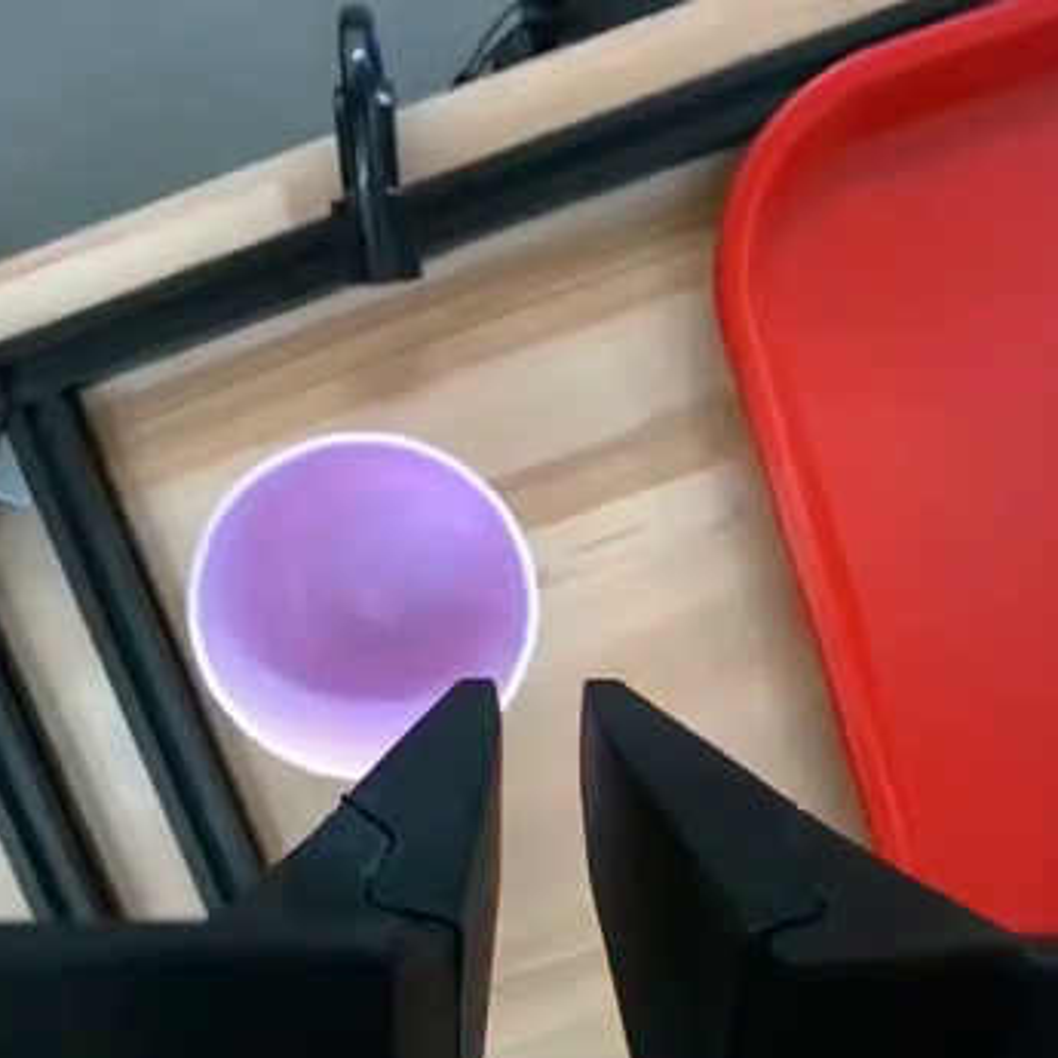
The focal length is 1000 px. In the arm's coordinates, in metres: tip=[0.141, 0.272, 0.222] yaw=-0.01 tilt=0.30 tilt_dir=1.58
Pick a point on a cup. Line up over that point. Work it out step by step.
Cup: at (366, 599)
Where the gripper would land: (506, 607)
Error right in the picture ≈ -0.044 m
Error up in the picture ≈ -0.003 m
Picture right, in the arm's axes = (cos(yaw), sin(yaw)) = (cos(-0.01), sin(-0.01)) = (1.000, -0.010)
Picture up, in the arm's axes = (-sin(yaw), cos(yaw)) = (0.010, 1.000)
Move = error right · picture right + error up · picture up = -0.044 · (1.000, -0.010) + (-0.003) · (0.010, 1.000) = (-0.044, -0.003) m
Goal = tip + move = (0.141, 0.272) + (-0.044, -0.003) = (0.097, 0.269) m
Distance to move = √((-0.044)² + (-0.003)²) = 0.044 m
Lined up before moving (within 0.02 m)? 0.044 ≥ 0.02, so no
